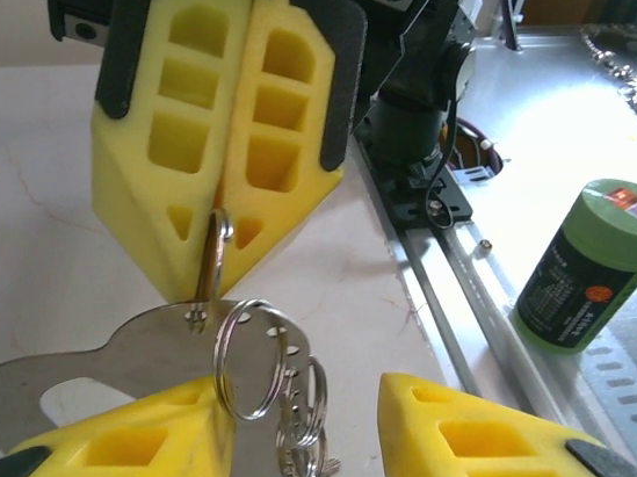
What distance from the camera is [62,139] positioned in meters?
0.437

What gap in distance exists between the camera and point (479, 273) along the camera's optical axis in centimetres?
35.0

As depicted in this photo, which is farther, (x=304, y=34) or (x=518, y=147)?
(x=518, y=147)

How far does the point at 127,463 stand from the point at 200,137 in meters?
0.058

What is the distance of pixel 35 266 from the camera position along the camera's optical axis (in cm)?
32.3

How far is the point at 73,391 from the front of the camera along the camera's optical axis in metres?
0.259

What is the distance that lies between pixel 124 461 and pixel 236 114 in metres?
0.064

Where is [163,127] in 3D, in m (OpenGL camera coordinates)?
(-0.029, 0.021, -0.084)

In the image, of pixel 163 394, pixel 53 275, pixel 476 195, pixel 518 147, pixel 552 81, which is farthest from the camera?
pixel 552 81

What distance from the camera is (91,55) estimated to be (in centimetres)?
59.4

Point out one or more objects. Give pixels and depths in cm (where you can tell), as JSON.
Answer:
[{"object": "round split ring", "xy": [222, 360]}, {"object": "green tape roll", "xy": [591, 266], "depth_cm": 24.8}, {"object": "flat silver key", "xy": [113, 360]}, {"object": "metal rail", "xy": [471, 298], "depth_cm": 33.2}, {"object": "thin keyring", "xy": [212, 254]}]

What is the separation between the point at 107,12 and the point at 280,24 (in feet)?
0.192

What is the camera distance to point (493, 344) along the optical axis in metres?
0.305

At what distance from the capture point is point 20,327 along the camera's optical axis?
0.286 meters

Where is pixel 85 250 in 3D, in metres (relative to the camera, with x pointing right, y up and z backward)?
(-0.177, -0.009, -0.337)

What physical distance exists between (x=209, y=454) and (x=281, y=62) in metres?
0.078

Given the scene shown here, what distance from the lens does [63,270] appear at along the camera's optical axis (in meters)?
0.321

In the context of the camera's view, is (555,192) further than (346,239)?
Yes
